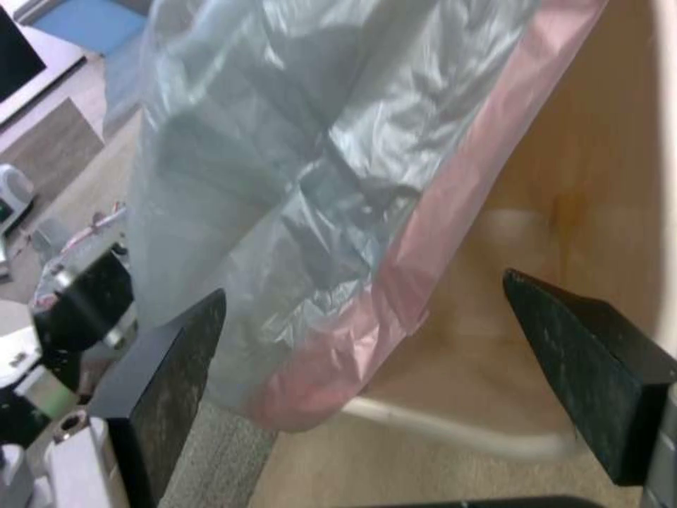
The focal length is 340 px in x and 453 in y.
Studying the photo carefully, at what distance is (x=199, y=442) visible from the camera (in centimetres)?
65.6

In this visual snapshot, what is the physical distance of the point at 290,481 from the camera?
22.14 inches

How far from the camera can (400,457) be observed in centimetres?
52.5

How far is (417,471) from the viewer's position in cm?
50.5

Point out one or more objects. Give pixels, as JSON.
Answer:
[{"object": "pink rim band", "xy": [415, 283]}, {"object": "trash can", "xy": [458, 433]}]

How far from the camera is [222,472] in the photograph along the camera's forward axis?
60.4cm

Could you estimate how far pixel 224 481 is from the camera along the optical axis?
1.943 ft

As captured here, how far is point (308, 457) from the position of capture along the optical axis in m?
0.576
